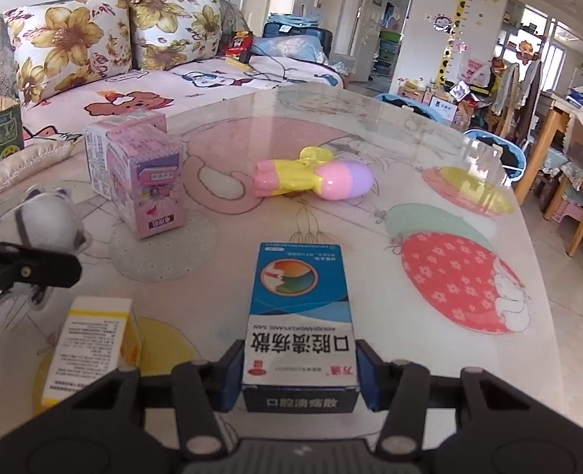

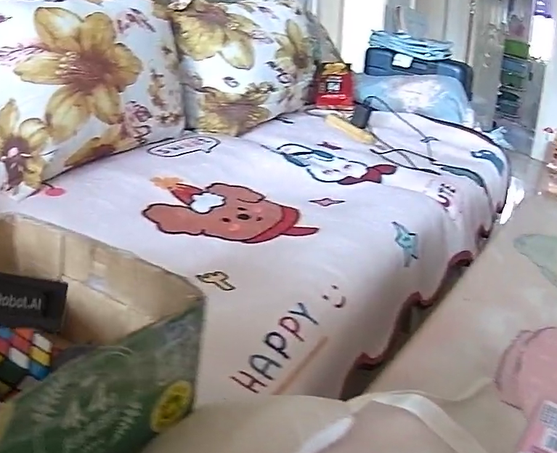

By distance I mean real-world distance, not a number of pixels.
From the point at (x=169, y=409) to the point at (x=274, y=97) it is 111.5 cm.
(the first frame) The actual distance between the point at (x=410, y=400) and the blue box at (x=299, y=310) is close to 7.3 cm.
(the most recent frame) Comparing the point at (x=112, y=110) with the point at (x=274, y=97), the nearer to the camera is the point at (x=112, y=110).
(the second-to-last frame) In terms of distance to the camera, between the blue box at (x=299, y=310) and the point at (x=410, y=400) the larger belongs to the blue box at (x=299, y=310).
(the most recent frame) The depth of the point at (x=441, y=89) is 165.9 cm.
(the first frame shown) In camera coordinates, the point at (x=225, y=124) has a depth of 46.1 cm.
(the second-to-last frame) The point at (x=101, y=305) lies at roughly 13.3 cm from the camera.
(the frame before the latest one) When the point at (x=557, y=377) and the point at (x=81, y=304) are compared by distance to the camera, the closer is the point at (x=81, y=304).
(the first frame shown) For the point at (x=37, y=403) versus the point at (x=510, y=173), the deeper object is the point at (x=510, y=173).
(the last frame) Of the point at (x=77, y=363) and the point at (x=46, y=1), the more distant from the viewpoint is the point at (x=46, y=1).
